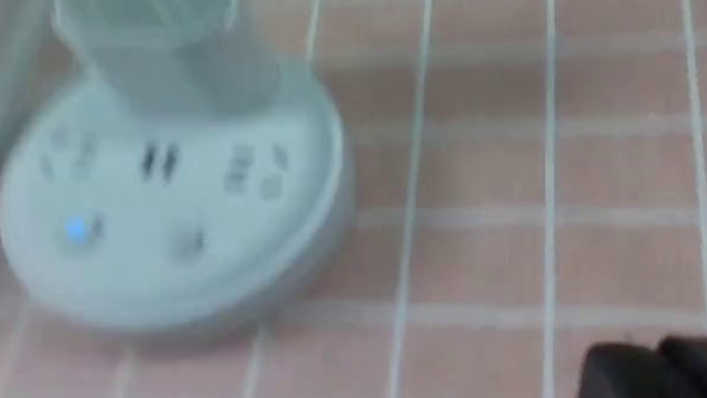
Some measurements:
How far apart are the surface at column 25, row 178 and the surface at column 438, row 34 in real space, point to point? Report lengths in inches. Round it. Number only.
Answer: 7
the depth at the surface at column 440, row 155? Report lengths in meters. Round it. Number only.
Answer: 0.41
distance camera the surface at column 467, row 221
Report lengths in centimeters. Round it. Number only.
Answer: 39
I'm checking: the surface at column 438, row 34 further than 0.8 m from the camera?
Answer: No
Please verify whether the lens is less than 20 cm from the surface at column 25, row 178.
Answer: No
